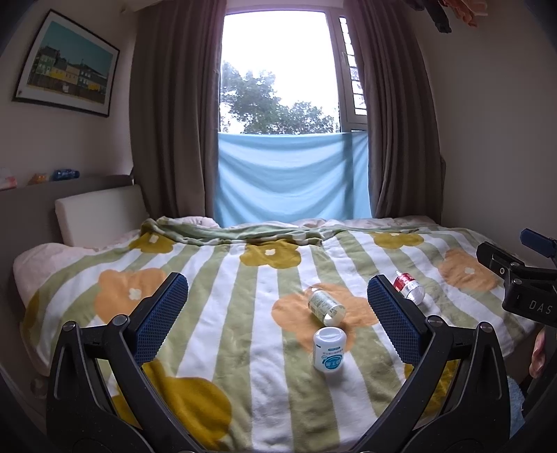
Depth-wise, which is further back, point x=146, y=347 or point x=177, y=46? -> point x=177, y=46
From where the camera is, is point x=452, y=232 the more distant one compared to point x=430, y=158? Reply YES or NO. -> NO
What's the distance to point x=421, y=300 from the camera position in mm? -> 437 millimeters
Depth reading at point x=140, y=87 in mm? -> 1028 millimeters
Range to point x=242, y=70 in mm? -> 1268 millimeters
